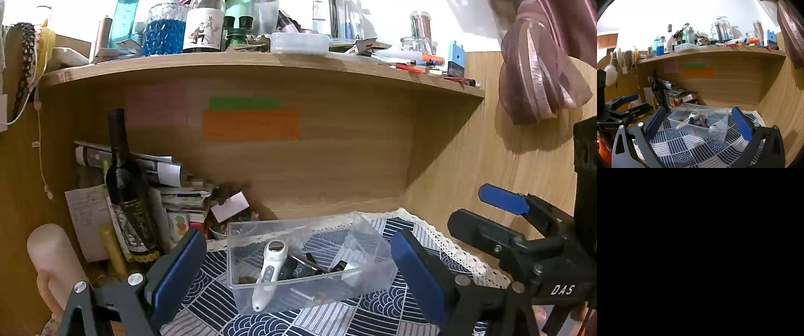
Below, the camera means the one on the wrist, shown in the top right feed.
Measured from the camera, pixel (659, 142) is 9.9 in away.
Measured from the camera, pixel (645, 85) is 19.5 in away.
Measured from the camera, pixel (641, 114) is 4.2 in away.
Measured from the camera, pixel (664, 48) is 12.8 in away.
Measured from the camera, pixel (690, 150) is 9.0 in away.
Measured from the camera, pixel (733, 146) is 8.7 in away.
